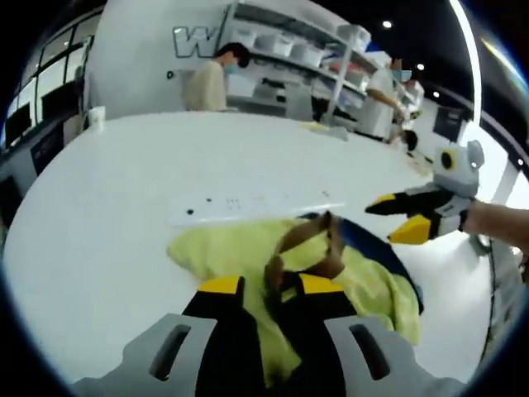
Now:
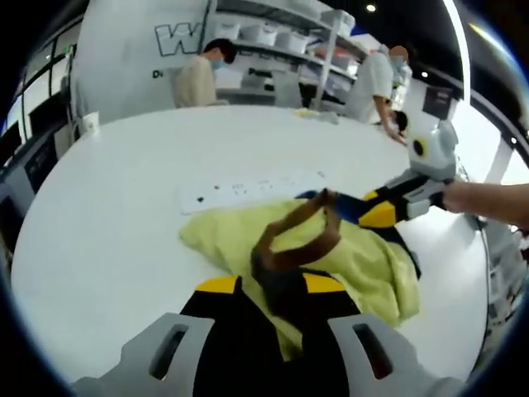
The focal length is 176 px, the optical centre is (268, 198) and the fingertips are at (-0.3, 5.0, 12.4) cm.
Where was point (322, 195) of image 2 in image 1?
[325, 218]
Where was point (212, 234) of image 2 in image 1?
[202, 252]
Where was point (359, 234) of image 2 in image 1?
[363, 263]
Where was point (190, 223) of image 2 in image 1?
[179, 238]
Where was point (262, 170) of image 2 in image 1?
[261, 186]
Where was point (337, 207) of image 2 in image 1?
[341, 231]
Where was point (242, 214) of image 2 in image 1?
[237, 232]
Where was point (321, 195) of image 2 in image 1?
[323, 218]
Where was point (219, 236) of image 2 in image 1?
[210, 254]
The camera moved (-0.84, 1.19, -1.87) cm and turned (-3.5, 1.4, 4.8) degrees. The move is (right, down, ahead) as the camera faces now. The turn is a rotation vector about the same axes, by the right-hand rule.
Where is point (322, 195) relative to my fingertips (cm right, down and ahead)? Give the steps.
Match in image 1: (325, 218)
Lens distortion: small
With the camera's turn undone = (325, 218) rotated by (3.5, -1.4, -4.8) degrees = (321, 202)
Parallax in y = 202 - 195 = 7 px, too small to triangulate
Depth ≈ 21.8 cm
Right of the camera ≈ 6.9 cm
Down from the camera ≈ -0.4 cm
From the fingertips = (right, down, depth) - fingertips = (6.9, -0.4, 21.8) - (-0.3, 5.0, 12.4) = (7.2, -5.4, 9.4) cm
Between the fingers? no
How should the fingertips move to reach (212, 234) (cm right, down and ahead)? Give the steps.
Match in image 1: (202, 252)
Lens distortion: too large to triangulate
Depth ≈ 17.7 cm
Right of the camera ≈ -5.9 cm
Down from the camera ≈ 3.8 cm
From the fingertips = (right, down, depth) - fingertips = (-5.9, 3.8, 17.7) - (-0.3, 5.0, 12.4) = (-5.6, -1.2, 5.3) cm
Between the fingers? no
